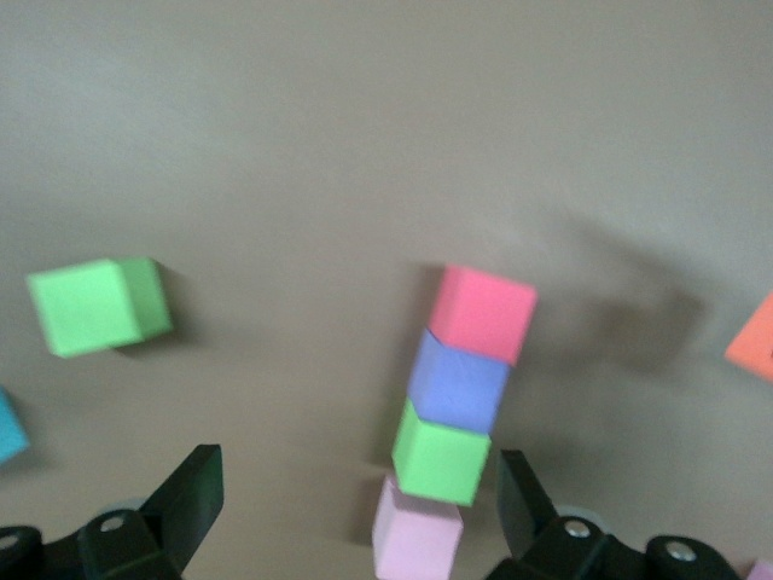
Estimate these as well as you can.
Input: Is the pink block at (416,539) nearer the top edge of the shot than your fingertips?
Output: No.
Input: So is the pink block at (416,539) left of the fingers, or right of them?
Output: Easy: right.
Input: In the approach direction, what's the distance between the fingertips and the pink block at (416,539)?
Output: Estimated 0.189 meters.
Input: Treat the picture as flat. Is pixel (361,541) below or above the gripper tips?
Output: Pixel (361,541) appears below the gripper tips in the picture.
